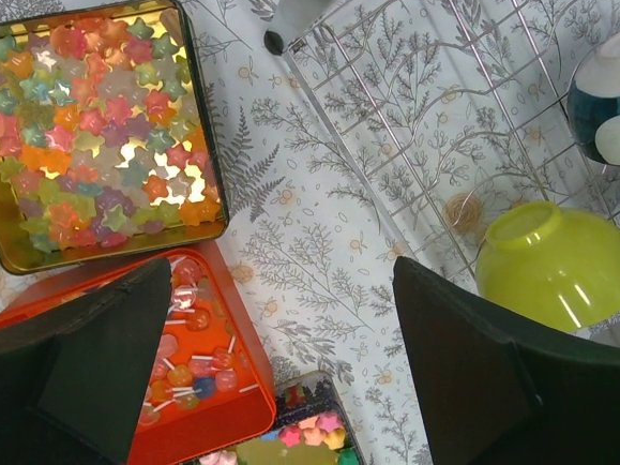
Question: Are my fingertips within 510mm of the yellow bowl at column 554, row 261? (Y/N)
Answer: Y

